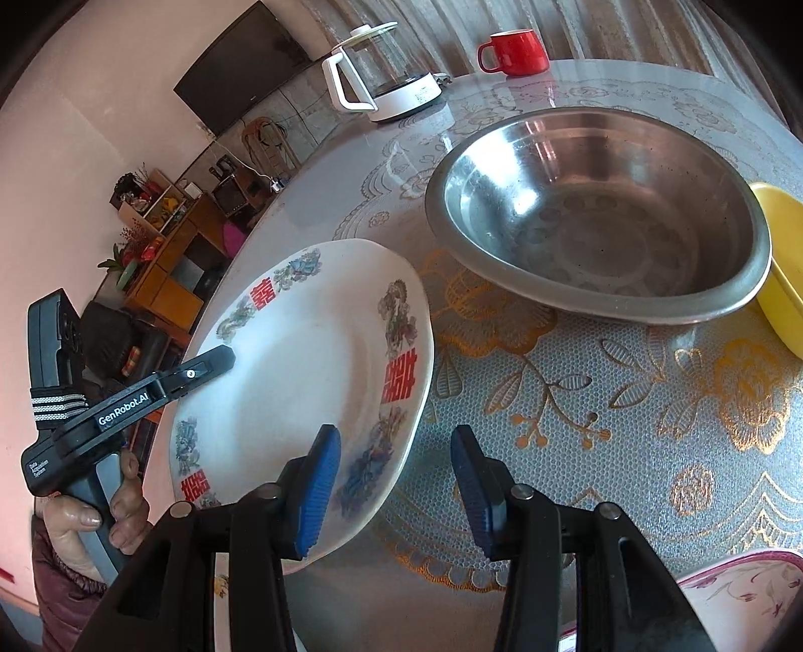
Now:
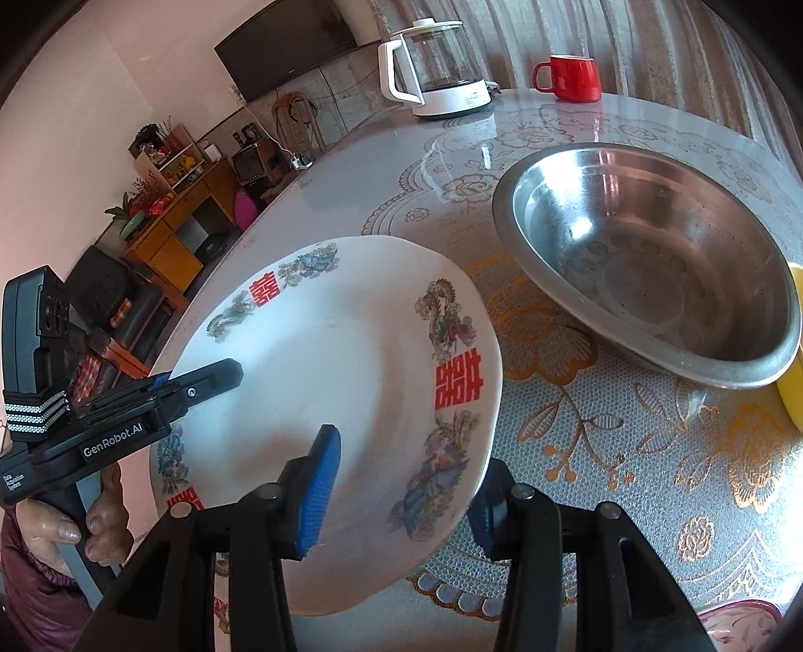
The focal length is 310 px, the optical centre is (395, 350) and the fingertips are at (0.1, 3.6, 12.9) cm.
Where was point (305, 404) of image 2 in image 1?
[294, 399]
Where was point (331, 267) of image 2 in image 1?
[316, 271]
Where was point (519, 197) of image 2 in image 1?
[451, 184]
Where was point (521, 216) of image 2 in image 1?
[455, 202]
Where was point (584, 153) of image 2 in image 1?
[512, 127]
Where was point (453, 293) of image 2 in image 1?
[405, 293]
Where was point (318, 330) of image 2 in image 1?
[306, 329]
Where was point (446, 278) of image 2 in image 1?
[402, 278]
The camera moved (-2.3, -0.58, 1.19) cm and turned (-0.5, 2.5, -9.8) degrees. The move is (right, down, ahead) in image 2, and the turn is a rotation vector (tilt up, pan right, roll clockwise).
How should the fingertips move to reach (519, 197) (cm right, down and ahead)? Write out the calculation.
Match in image 1: (451, 184)
Lens distortion: too large to triangulate
Estimated depth ≈ 12.6 cm
Right of the camera ≈ 5.9 cm
Down from the camera ≈ -7.3 cm
From the fingertips = (right, down, depth) − fingertips = (5.9, -7.3, 12.6) − (0.1, 3.6, 12.9) = (5.8, -10.9, -0.3) cm
Would closing now pinch that exact spot? no
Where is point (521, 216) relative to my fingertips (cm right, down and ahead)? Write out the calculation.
Match in image 1: (455, 202)
Lens distortion: too large to triangulate
Estimated depth ≈ 12.5 cm
Right of the camera ≈ 5.8 cm
Down from the camera ≈ -6.2 cm
From the fingertips = (right, down, depth) − fingertips = (5.8, -6.2, 12.5) − (0.1, 3.6, 12.9) = (5.7, -9.8, -0.4) cm
Would closing now pinch that exact spot? no
